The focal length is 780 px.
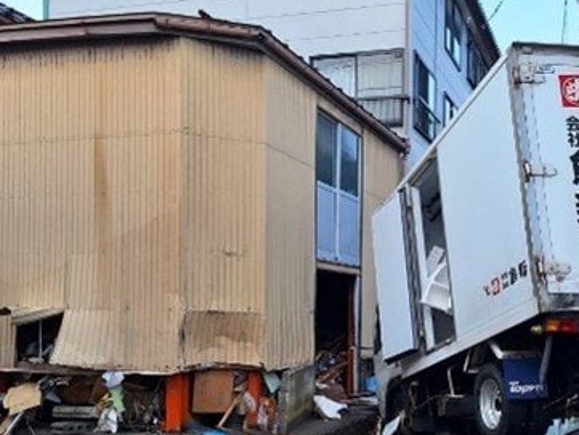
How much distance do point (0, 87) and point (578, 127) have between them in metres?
7.38

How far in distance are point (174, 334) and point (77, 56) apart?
371 centimetres

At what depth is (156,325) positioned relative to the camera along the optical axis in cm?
935

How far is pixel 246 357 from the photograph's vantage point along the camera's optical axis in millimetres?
9594

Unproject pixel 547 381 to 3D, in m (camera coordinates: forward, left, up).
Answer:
(7.20, -2.49, -1.57)

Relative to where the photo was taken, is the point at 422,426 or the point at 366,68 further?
the point at 366,68

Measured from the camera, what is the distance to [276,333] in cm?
1002

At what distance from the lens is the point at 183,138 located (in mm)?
9622

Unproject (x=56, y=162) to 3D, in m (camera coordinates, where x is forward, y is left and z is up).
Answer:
(10.14, 2.92, 0.66)

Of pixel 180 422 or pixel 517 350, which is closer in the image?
pixel 517 350

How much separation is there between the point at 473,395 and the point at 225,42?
527 cm

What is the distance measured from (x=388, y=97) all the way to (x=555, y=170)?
10.1 m

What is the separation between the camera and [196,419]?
9.52 meters

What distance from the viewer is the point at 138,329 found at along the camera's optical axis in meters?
9.40

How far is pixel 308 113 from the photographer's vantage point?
37.4ft

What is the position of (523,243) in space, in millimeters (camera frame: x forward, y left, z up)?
(6347, -1952, -214)

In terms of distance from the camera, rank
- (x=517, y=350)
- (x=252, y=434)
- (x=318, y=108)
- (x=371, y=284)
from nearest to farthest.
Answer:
(x=517, y=350)
(x=252, y=434)
(x=318, y=108)
(x=371, y=284)

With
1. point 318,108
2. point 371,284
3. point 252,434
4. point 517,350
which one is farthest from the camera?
point 371,284

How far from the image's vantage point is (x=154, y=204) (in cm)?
963

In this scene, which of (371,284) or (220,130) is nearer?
(220,130)

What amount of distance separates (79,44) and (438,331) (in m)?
5.69

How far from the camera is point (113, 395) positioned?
9345mm

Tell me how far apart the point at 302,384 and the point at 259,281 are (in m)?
1.60
